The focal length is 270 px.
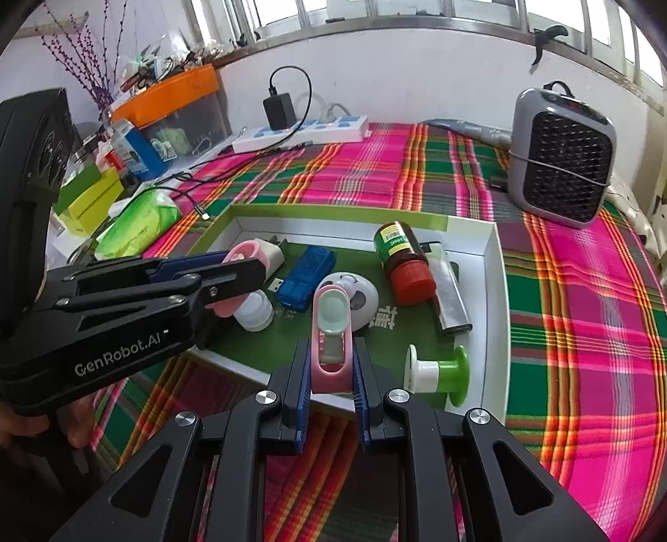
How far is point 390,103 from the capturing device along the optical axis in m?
0.429

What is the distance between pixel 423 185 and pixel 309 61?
15.33 inches

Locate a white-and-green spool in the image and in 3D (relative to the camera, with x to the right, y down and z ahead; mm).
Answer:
[438,371], at (53, 50, 118)

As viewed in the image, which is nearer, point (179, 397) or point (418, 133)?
point (179, 397)

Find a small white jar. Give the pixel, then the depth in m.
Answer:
(255,313), 0.174 m

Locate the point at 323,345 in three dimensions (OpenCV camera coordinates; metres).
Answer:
(-0.004, 0.032, 0.111)

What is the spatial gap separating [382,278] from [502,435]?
0.488ft

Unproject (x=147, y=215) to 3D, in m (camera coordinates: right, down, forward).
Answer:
(-0.254, -0.077, 0.293)

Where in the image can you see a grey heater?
(561, 162)

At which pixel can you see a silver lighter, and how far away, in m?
(449, 298), 0.163 m

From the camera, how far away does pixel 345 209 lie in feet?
0.684

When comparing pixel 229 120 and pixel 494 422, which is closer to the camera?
pixel 494 422

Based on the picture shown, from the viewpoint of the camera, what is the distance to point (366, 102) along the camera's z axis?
0.445m

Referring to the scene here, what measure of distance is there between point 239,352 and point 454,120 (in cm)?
47.0

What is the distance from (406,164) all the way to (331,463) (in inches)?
12.99

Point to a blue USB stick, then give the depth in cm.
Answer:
(306, 276), 19.0 cm

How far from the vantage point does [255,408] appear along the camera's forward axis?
0.232 ft

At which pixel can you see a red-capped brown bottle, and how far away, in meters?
(401, 257), 0.166 meters

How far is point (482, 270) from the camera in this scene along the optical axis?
0.603ft

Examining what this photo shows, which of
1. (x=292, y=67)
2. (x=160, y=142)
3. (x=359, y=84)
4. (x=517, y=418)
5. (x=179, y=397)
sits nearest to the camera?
(x=517, y=418)

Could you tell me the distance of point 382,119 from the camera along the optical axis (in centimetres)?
45.9

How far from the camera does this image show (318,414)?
0.456 ft

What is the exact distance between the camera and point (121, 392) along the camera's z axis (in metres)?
0.160
